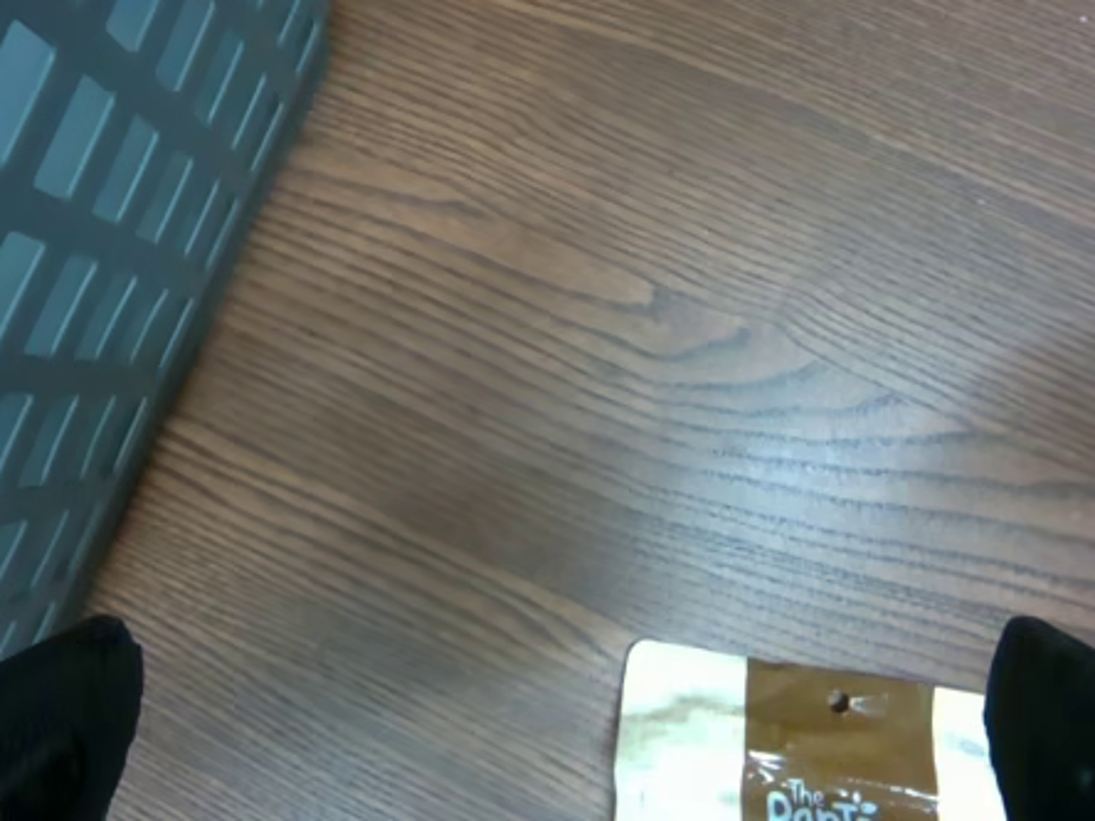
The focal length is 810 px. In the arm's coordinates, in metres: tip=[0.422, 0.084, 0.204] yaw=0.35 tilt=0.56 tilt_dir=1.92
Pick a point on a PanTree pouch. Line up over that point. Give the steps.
PanTree pouch: at (755, 743)
Going straight down, the gripper lands at: (552, 525)
Gap right in the picture ≈ 0.072 m
Gap up in the picture ≈ -0.074 m
Picture right, in the arm's axes = (cos(yaw), sin(yaw)) = (cos(0.35), sin(0.35)) = (0.939, 0.343)
Picture up, in the arm's axes = (-sin(yaw), cos(yaw)) = (-0.343, 0.939)
Move = gap right × picture right + gap up × picture up = 0.072 × (0.939, 0.343) + (-0.074) × (-0.343, 0.939) = (0.093, -0.045) m
Goal = tip + move = (0.422, 0.084) + (0.093, -0.045) = (0.515, 0.039) m
Length of the move = √(0.093² + (-0.045)²) = 0.103 m
Lined up before the move (within 0.02 m)? 0.103 ≥ 0.02, so no
